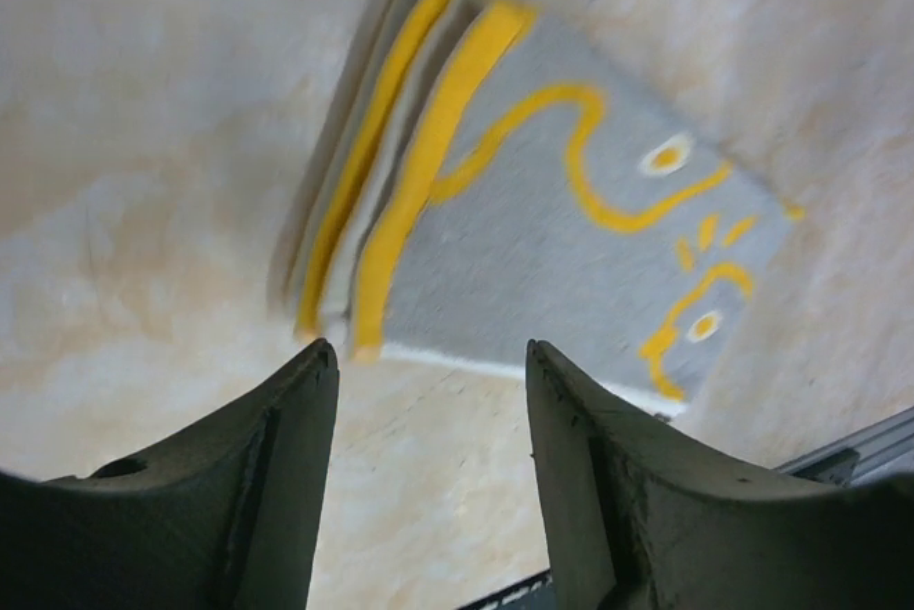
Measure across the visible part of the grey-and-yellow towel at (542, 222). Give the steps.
Real size ≈ 12.0 cm
Edges: (478, 369), (612, 63)
Apparent size = √((612 − 478)² + (369 − 63)²) = 334 px
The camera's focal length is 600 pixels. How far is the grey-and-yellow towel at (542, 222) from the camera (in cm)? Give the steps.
Depth = focal length × real size / apparent size = 600 × 12.0 / 334 = 21.6 cm
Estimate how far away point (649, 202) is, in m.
0.240
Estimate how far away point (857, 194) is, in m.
0.368
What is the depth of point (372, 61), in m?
0.175
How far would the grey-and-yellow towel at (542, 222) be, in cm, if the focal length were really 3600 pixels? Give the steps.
Depth = focal length × real size / apparent size = 3600 × 12.0 / 334 = 129.3 cm
